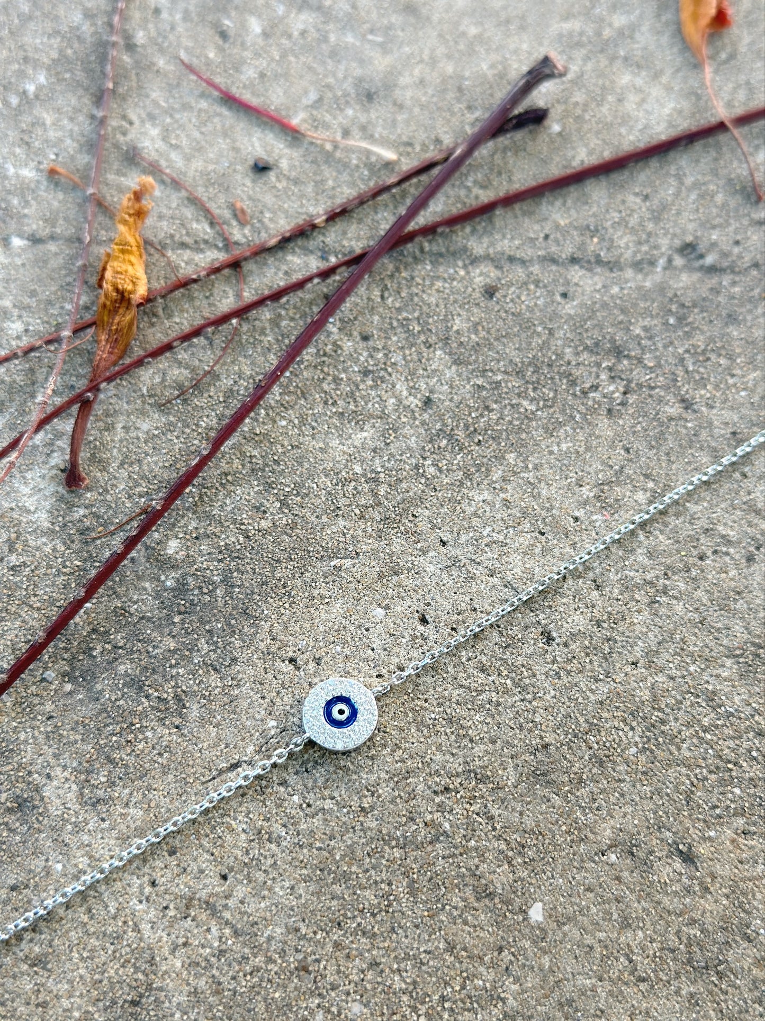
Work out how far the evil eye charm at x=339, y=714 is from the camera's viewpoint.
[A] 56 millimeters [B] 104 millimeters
B
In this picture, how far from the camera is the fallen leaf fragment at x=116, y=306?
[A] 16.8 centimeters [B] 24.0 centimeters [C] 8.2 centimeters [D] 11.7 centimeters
D
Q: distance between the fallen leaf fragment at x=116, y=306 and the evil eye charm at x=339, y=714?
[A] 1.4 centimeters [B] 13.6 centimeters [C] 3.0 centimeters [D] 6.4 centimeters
D
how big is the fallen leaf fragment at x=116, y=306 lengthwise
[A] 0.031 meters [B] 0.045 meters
B
